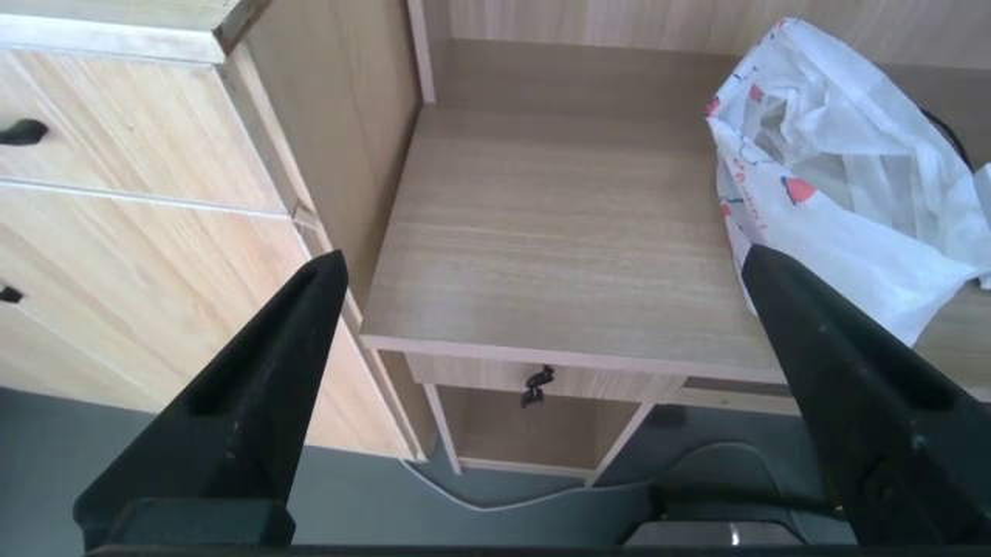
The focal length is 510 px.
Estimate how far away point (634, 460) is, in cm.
103.9
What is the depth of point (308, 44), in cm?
34.4
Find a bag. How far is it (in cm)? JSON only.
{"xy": [838, 170], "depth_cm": 53.8}
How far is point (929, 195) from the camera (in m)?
0.481
